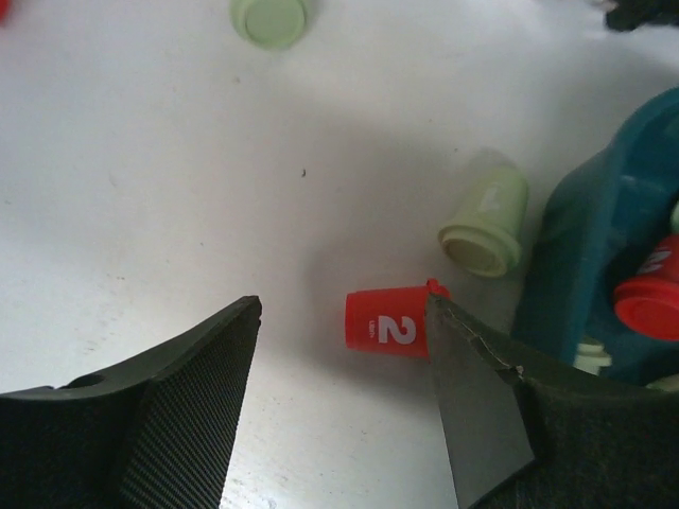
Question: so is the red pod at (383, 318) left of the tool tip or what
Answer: No

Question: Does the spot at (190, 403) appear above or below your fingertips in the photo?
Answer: The spot at (190, 403) appears below the fingertips in the photo.

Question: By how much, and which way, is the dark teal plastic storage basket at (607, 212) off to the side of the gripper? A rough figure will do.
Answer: From here, 10 cm right.

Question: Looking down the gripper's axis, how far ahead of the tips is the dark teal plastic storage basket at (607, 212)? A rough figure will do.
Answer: The dark teal plastic storage basket at (607, 212): 2 cm.

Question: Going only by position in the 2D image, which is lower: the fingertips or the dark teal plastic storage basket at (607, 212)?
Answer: In the 2D image, the fingertips appear lower than the dark teal plastic storage basket at (607, 212).

